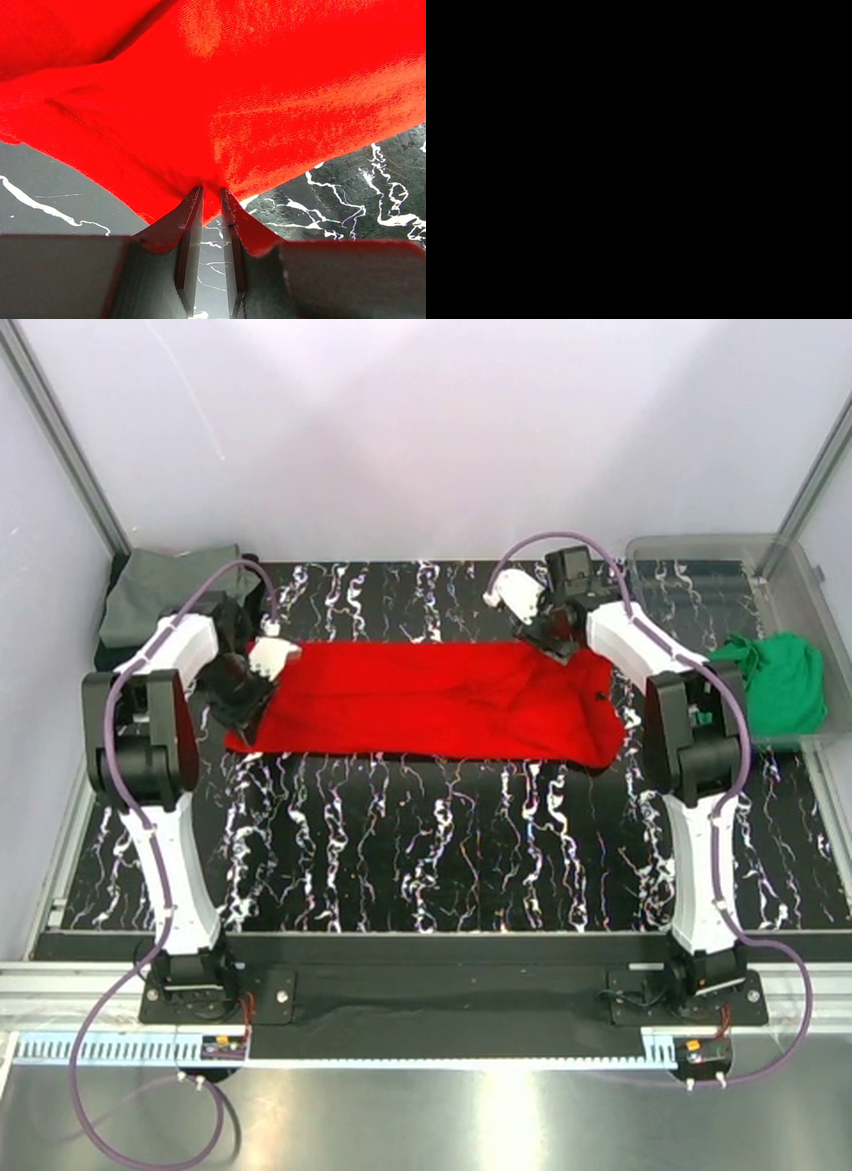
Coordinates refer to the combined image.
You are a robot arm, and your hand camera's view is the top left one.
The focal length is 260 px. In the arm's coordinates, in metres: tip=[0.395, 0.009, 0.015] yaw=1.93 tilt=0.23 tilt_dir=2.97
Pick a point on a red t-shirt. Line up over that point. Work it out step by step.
Red t-shirt: at (253, 99)
Spot straight below the gripper: (210, 195)
Gap right in the image ≈ 0.019 m
Gap up in the image ≈ 0.059 m
Image right, in the arm's axes = (cos(yaw), sin(yaw)) = (cos(1.93), sin(1.93)) = (-0.352, 0.936)
Image up, in the arm's axes = (-sin(yaw), cos(yaw)) = (-0.936, -0.352)
Move = gap right × image right + gap up × image up = 0.019 × (-0.352, 0.936) + 0.059 × (-0.936, -0.352) = (-0.062, -0.003) m
New position = tip + move = (0.395, 0.009) + (-0.062, -0.003) = (0.333, 0.006) m
Length of the move = √((-0.062)² + (-0.003)²) = 0.062 m
Lined up before the move (within 0.02 m)? 0.062 ≥ 0.02, so no
